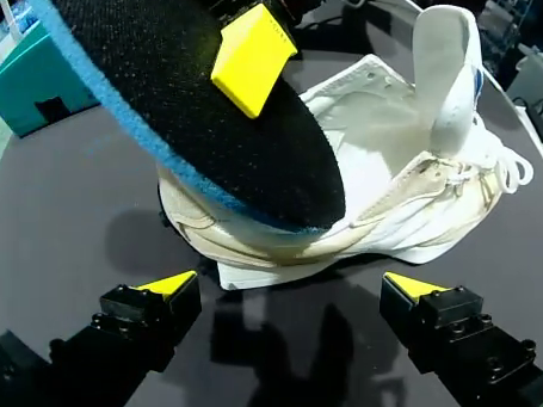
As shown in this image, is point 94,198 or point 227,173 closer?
point 227,173

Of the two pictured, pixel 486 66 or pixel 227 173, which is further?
pixel 486 66

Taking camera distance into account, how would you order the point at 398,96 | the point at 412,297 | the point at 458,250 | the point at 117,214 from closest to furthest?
1. the point at 412,297
2. the point at 398,96
3. the point at 458,250
4. the point at 117,214

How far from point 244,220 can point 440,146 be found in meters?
0.090

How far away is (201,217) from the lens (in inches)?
4.16

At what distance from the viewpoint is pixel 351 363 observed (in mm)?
152

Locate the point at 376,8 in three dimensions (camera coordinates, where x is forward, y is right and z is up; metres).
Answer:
(0.406, 0.223, 0.437)

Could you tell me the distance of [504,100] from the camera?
0.899 ft

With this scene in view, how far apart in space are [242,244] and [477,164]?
0.460ft

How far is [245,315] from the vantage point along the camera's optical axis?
0.173 metres

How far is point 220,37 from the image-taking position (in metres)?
0.073

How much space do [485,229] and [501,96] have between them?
1.025 ft

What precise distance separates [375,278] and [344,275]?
0.025 meters

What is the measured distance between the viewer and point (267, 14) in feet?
0.240

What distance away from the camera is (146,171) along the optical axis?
231 millimetres

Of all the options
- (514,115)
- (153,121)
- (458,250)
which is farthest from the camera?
(514,115)

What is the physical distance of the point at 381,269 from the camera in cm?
18.1

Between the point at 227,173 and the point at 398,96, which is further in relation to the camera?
the point at 398,96

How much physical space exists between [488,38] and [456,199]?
7.948 feet

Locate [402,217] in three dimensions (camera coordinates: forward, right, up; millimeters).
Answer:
(116, 66, -8)

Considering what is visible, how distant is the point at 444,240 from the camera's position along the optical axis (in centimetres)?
15.6

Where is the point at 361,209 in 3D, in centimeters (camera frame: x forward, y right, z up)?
(10.5, 3.9, -0.3)

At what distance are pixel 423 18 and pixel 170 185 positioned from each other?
0.143 m
